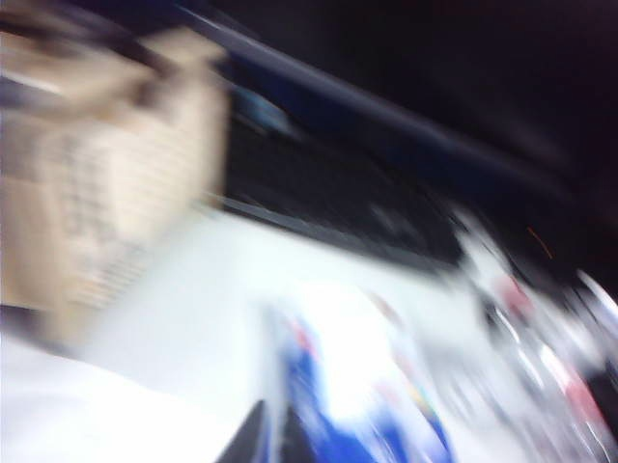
Q1. Is the camera more than 20 centimetres away from pixel (512,48)? (Y/N)
A1. Y

Q2. Which sits further from the lens, pixel (529,145) or pixel (383,383)?
A2. In this photo, of pixel (383,383) and pixel (529,145), the more distant one is pixel (529,145).

Q3. How far off is pixel (263,96) from whoever took this picture in cm?
A3. Pixel (263,96) is at a depth of 58.4 centimetres.

Q4. Estimate the distance that separates pixel (208,304) and pixel (290,305). (in cm)
A4. Taking depth into account, pixel (208,304) and pixel (290,305) are 7.9 centimetres apart.

Q5. Which is more close to camera, pixel (290,305) or pixel (328,273)?
A5. Measured from the camera, the closer of pixel (290,305) and pixel (328,273) is pixel (290,305).

